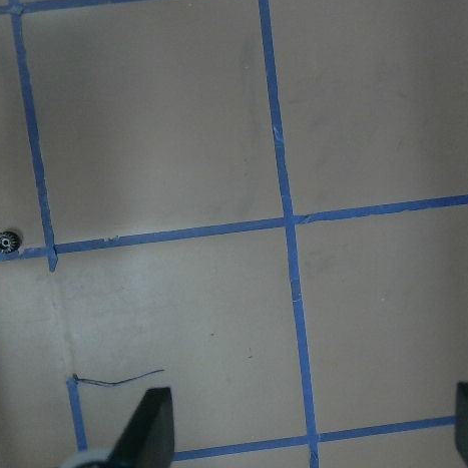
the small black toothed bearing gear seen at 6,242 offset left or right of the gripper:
Left by 287 millimetres.
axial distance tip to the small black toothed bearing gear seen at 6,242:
314 millimetres.
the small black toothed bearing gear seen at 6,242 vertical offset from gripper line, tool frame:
Up by 8 millimetres.
